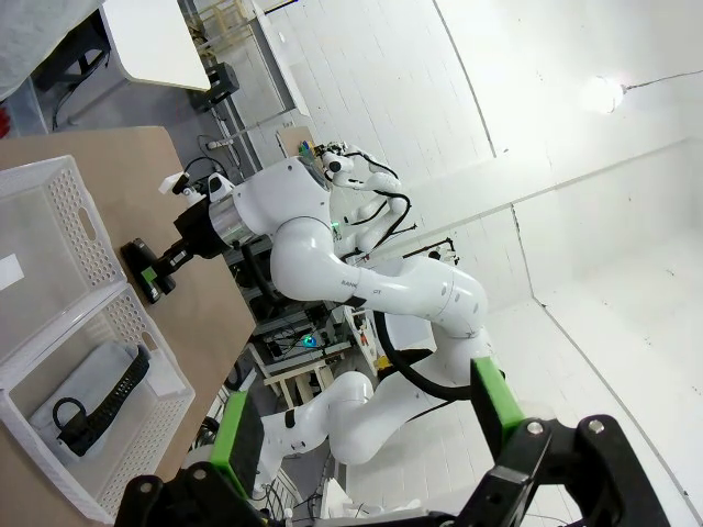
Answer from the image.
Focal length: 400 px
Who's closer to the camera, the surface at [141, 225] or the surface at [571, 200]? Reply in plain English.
Pretty sure it's the surface at [141, 225].

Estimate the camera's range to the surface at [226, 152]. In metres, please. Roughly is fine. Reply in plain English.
3.5 m.

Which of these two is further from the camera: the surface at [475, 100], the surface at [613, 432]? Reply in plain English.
I think the surface at [475, 100].

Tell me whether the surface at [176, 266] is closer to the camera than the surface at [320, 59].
Yep

